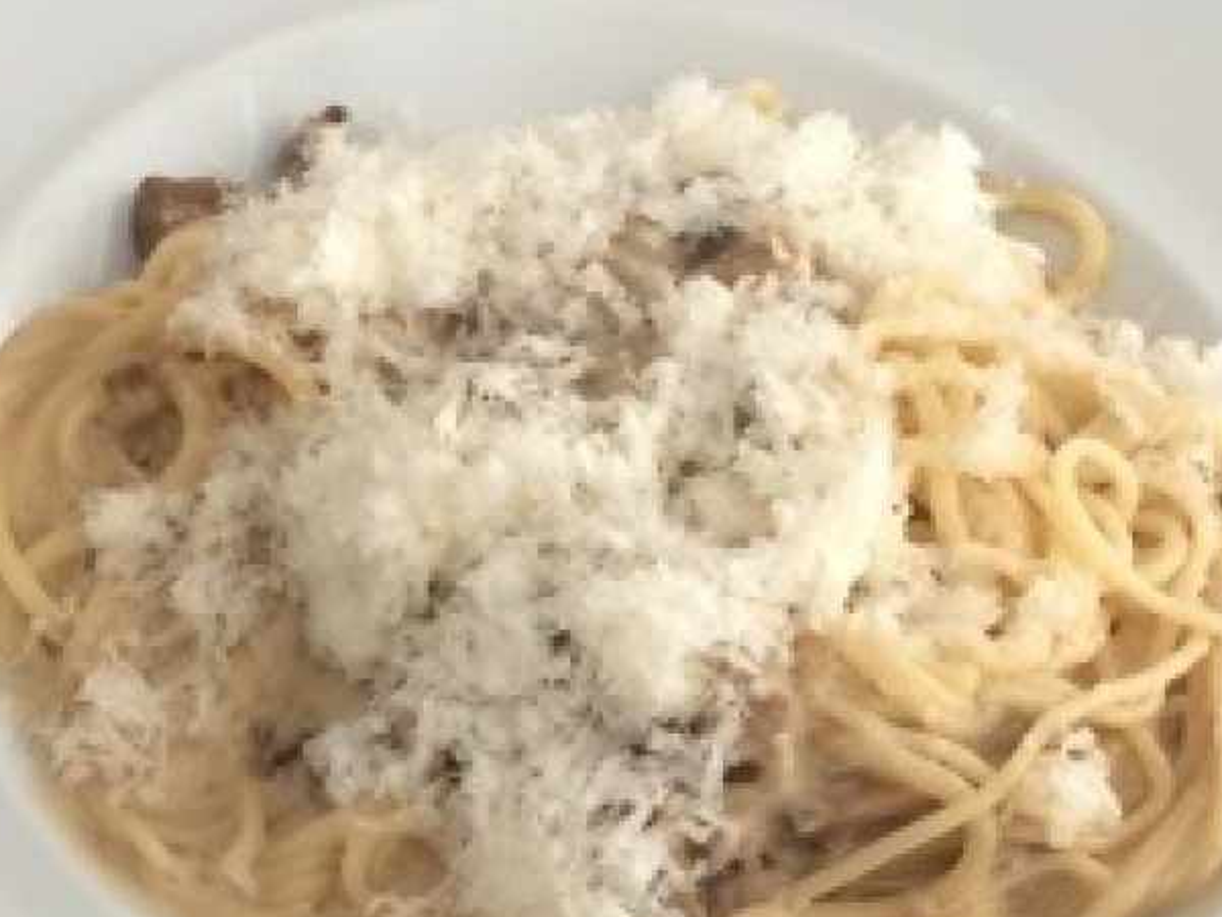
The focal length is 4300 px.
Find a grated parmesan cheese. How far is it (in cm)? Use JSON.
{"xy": [589, 486], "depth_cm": 50.0}
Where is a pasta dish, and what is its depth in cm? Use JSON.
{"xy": [638, 589], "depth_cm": 48.7}
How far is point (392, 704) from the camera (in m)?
0.508
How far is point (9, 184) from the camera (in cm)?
54.5
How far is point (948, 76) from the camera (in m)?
0.564
